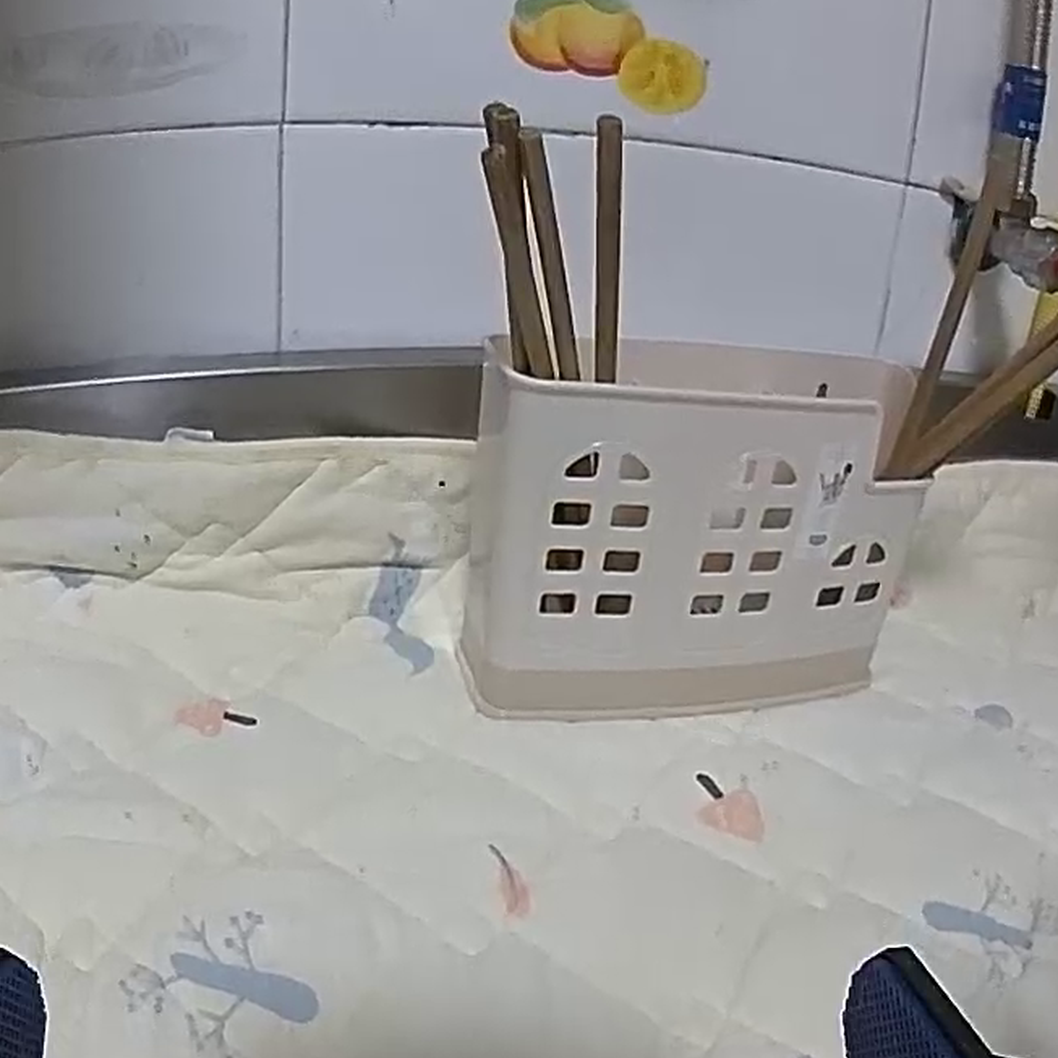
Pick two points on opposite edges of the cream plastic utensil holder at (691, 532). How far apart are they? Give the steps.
Actual span ≈ 15.6 cm
Edge pixels: (690, 712), (701, 345)
Span in the image = √((701 - 690)² + (712 - 345)²) = 367 px
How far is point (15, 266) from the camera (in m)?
0.389
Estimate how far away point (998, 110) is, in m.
0.436
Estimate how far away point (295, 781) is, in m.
0.366
